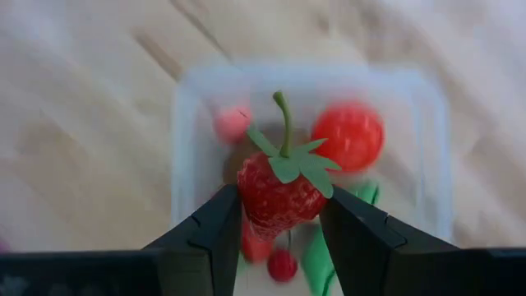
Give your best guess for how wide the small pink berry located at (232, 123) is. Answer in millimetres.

27 mm

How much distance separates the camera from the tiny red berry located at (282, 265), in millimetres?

Roughly 215 mm.

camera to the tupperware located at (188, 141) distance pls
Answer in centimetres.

That's 21.7 cm.

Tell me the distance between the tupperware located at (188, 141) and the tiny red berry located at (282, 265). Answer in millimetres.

I'd say 126 mm.

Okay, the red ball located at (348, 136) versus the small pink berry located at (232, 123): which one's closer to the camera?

Closer: the red ball

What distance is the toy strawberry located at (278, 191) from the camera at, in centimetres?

8.8 cm.

